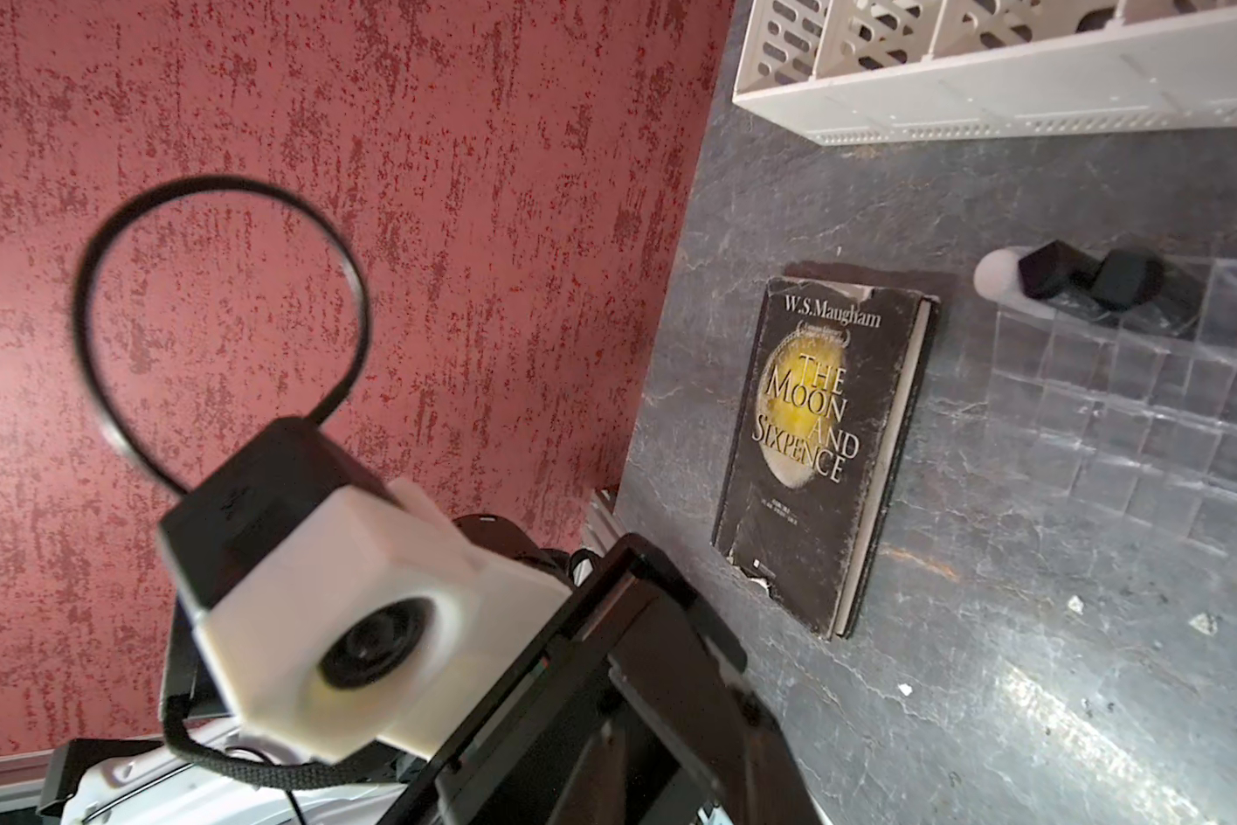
To centre the book in a zoomed-in view, which direction should the image itself be dragged, left or right? Answer in JSON.
=> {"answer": "left"}
To spot the book near the end of an edge-to-edge sweep of the photo, should the sweep begin at the left or right edge? Answer in JSON.
=> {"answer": "left"}
